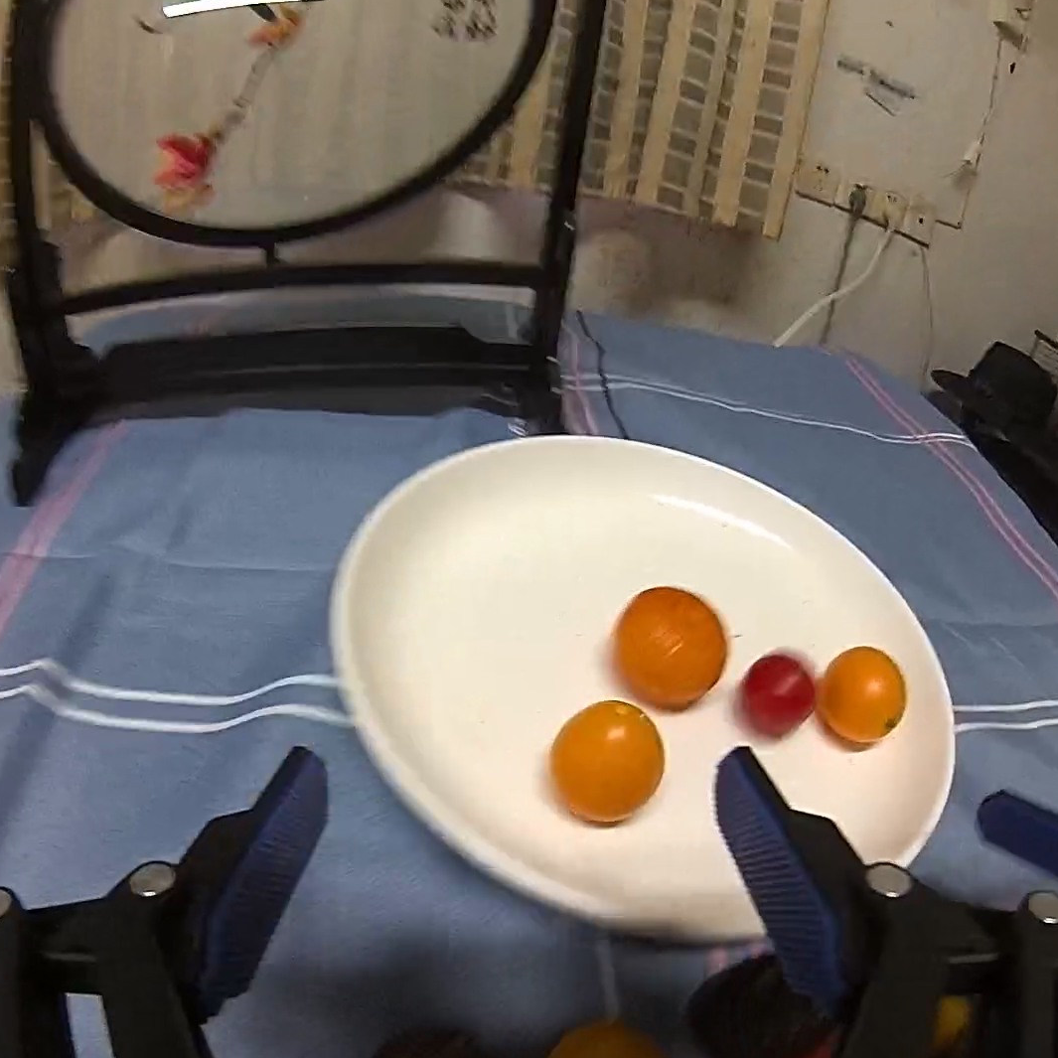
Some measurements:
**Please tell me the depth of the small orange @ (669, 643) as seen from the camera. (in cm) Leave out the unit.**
21.2

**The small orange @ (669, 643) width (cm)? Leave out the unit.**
4.3

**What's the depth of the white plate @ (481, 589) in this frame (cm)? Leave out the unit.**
26.1

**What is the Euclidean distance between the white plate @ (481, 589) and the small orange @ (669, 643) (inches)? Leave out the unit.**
3.4

